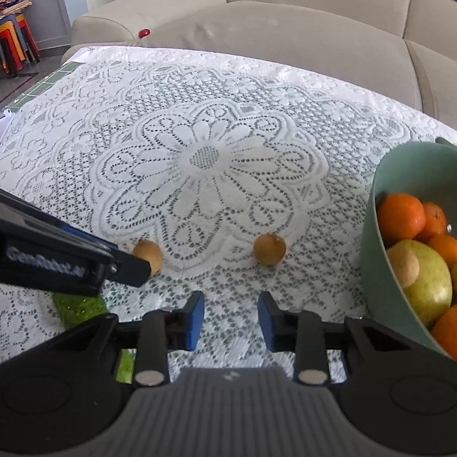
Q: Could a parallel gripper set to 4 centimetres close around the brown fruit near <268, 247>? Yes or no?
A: yes
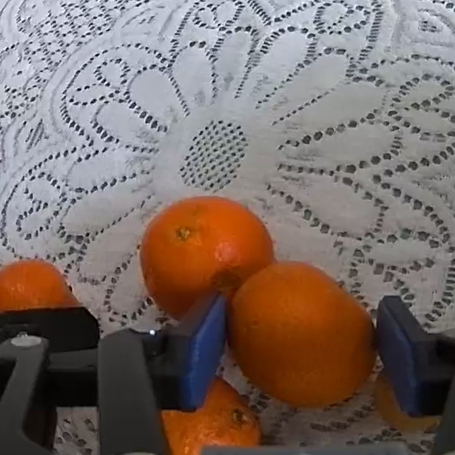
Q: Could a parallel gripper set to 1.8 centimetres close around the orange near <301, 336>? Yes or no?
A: no
